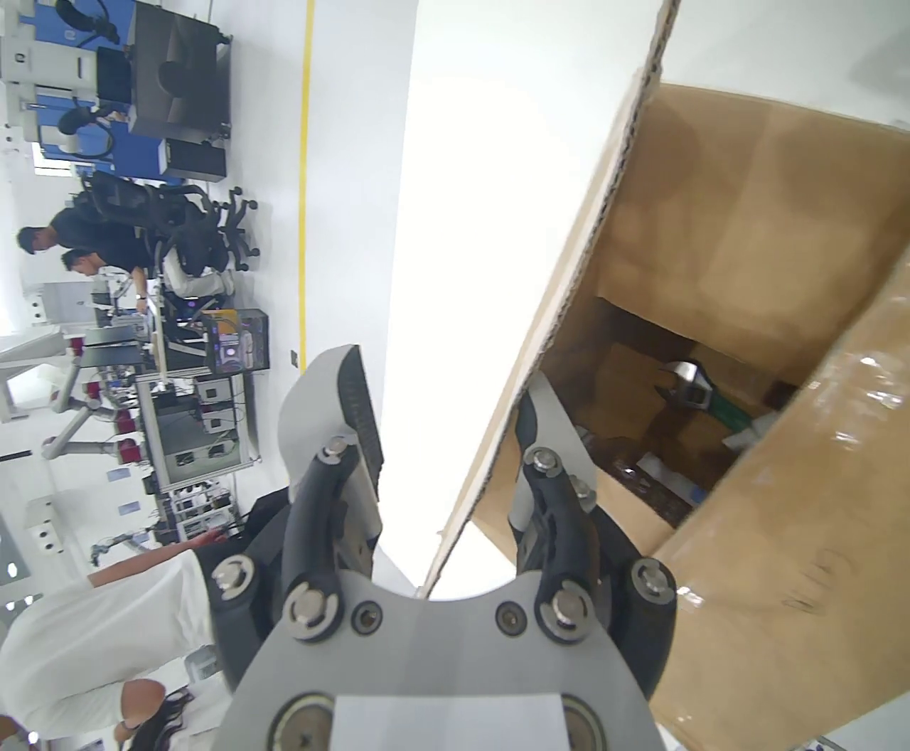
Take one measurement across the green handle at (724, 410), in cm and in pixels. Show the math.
True size ≈ 3.4 cm
Edge pixels: (710, 400), (746, 427)
Size in pixels = √((746 - 710)² + (427 - 400)²) = 45 px
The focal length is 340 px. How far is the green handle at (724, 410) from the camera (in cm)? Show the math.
Distance from the camera = focal length × true size / size in pixels = 340 × 3.4 / 45 = 25.7 cm
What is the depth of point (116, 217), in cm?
199.9
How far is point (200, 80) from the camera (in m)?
2.40
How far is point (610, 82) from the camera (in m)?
0.29
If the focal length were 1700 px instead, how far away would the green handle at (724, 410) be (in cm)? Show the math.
Distance from the camera = focal length × true size / size in pixels = 1700 × 3.4 / 45 = 128.4 cm
